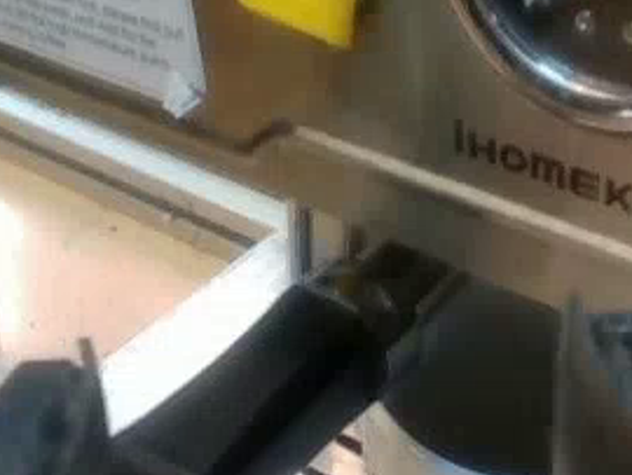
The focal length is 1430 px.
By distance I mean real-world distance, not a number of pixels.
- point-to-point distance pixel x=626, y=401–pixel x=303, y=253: 12.2 in
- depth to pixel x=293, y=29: 8.5 in
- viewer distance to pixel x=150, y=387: 18.3 in
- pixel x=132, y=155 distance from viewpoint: 24.2 in
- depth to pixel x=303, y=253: 16.2 in
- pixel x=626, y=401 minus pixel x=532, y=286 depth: -4.4 in
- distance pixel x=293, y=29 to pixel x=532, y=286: 2.1 in
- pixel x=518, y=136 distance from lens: 7.9 in
